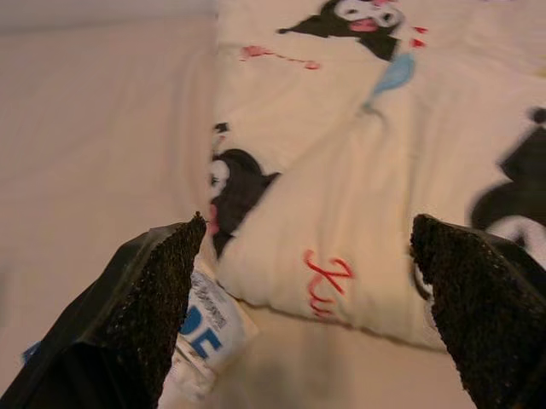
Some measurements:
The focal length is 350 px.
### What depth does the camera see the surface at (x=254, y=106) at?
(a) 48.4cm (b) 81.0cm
(a) 48.4cm

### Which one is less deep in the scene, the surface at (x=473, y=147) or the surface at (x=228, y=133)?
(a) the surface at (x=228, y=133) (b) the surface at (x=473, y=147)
(b) the surface at (x=473, y=147)

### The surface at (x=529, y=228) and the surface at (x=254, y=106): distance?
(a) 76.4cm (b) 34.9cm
(b) 34.9cm

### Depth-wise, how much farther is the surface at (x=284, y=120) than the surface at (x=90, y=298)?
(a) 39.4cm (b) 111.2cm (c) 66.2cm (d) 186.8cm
(a) 39.4cm

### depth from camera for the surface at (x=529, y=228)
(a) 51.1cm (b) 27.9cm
(b) 27.9cm

